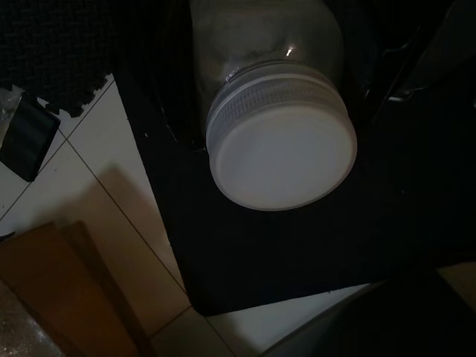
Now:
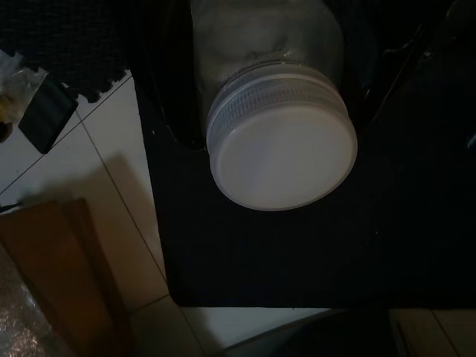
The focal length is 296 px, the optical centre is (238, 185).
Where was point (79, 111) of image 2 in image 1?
[62, 128]
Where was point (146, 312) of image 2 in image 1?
[168, 332]
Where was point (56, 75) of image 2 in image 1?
[33, 91]
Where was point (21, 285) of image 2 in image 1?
[28, 319]
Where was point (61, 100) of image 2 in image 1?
[41, 120]
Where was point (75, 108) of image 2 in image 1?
[58, 127]
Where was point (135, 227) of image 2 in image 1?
[142, 241]
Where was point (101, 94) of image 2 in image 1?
[83, 107]
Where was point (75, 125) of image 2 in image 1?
[60, 144]
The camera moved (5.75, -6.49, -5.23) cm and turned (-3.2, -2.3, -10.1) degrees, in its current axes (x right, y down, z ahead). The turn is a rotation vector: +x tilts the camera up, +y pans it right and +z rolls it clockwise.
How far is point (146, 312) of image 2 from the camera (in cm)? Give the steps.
Same point in image 1: (168, 332)
Lens distortion: small
Corrected for the turn = (168, 332) rotated by (3.2, 2.3, 10.1) degrees = (160, 298)
Shift in x = 160 - 146 = 14 px
Pixels from centre = 160 - 238 = -78 px
Depth = (focal length * move right - pixels from centre * move ahead) / shift = (296 * 5.75 - (-78) * (-5.23)) / 14 = (1702 - 407.94) / 14 = 1294.06 / 14 = 92.4 cm
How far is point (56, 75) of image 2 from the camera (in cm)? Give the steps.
Same point in image 1: (33, 91)
Lens distortion: small
Corrected for the turn = (33, 91) rotated by (3.2, 2.3, 10.1) degrees = (67, 42)
Shift in y = 42 - 75 = -33 px
Pixels from centre = 42 - 185 = -143 px
Depth = (focal length * move down - pixels from centre * move ahead) / shift = (296 * (-6.49) - (-143) * (-5.23)) / (-33) = (-1921.04 - 747.89) / (-33) = -2668.93 / (-33) = 80.9 cm
